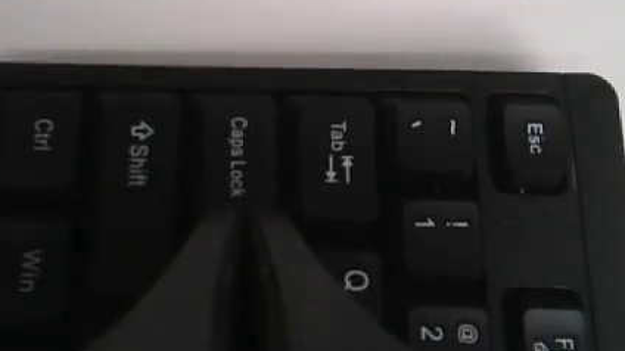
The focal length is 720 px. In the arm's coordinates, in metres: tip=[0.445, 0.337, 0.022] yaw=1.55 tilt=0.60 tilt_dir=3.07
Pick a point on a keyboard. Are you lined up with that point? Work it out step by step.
Keyboard: pixel (460, 196)
Going straight down, the gripper lands at: (233, 291)
Gap right in the image ~ 0.042 m
Gap up in the image ~ 0.019 m
Image right, in the arm's axes = (cos(yaw), sin(yaw)) = (cos(1.55), sin(1.55)) = (0.021, 1.000)
Image up, in the arm's axes = (-sin(yaw), cos(yaw)) = (-1.000, 0.021)
Move = gap right * image right + gap up * image up = 0.042 * (0.021, 1.000) + 0.019 * (-1.000, 0.021) = (-0.018, 0.042) m
Target = tip + move = (0.445, 0.337) + (-0.018, 0.042) = (0.427, 0.379) m
Length of the move = sqrt((-0.018)**2 + 0.042**2) = 0.046 m
Lined up (within 0.02 m)? 0.046 >= 0.02, so no
